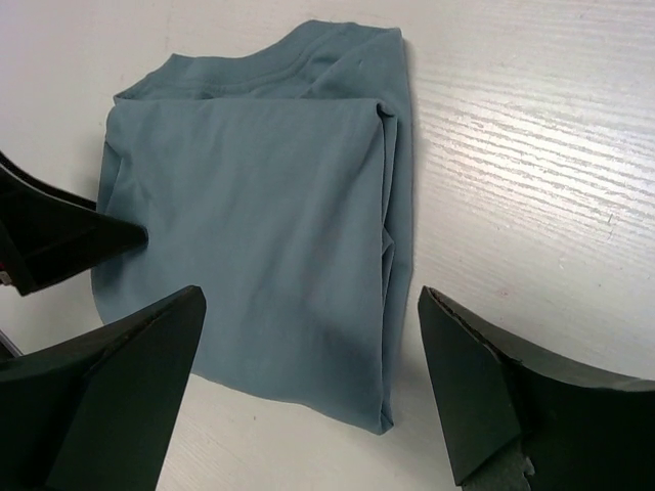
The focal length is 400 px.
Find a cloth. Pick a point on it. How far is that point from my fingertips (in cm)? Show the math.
Where the fingertips would meet: pixel (310, 296), depth ≈ 14.9 cm
Cloth: pixel (262, 169), depth ≈ 24.6 cm
Forward = object depth − fingertip depth = 24.6 − 14.9 = 9.7 cm
Right of the fingertips ≈ -3.4 cm
Down from the fingertips ≈ -6.7 cm
Total distance = √(forward² + right² + down²) = √(9.7² + (-3.4)² + (-6.7)²) = 12.3 cm
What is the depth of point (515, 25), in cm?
21.2
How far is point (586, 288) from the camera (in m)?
0.20
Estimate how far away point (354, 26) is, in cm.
25.4
